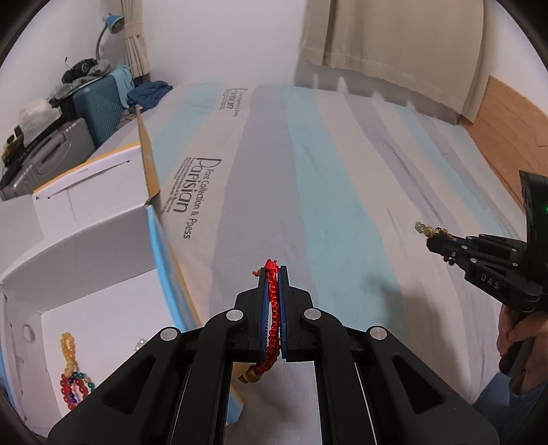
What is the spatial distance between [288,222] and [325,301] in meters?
0.15

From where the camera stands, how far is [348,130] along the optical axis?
0.67m

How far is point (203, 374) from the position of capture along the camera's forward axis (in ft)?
0.15

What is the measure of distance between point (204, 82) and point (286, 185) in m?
0.91

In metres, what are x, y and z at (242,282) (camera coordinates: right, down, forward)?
(-0.042, 0.081, 0.283)

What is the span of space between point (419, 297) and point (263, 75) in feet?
3.73

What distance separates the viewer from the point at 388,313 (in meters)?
0.26

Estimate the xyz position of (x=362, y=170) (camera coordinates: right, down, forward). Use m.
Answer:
(0.237, -0.142, 0.506)

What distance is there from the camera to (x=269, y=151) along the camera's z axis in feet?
1.74

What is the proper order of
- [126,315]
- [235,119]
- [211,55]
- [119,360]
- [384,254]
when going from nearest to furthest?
[119,360], [126,315], [384,254], [235,119], [211,55]

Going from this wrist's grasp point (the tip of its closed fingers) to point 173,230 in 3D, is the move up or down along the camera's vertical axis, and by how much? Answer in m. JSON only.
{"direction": "up", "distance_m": 0.024}

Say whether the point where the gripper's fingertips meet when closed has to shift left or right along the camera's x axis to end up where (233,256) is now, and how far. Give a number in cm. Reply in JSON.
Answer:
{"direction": "left", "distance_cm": 5.8}

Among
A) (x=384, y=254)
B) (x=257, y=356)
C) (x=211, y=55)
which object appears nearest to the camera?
(x=257, y=356)

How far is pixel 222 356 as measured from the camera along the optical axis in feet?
0.17

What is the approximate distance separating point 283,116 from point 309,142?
211 mm

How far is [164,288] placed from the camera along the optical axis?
0.15 m

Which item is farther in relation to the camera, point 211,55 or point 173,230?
point 211,55

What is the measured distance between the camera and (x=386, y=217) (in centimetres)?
39.4

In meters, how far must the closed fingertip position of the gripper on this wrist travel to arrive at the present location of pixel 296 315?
0.05

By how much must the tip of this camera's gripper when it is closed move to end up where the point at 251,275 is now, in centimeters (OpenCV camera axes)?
(-3.0, 3.7, 16.1)

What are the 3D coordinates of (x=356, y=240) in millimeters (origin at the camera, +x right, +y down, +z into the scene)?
(146, 27, 346)

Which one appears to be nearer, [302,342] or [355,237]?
[302,342]

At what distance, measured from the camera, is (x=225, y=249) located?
1.042ft

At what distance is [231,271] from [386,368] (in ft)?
0.87

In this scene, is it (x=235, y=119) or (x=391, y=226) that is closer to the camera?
(x=391, y=226)

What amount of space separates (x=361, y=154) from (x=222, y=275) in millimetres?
518

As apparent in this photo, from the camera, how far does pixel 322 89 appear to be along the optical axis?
3.143 feet
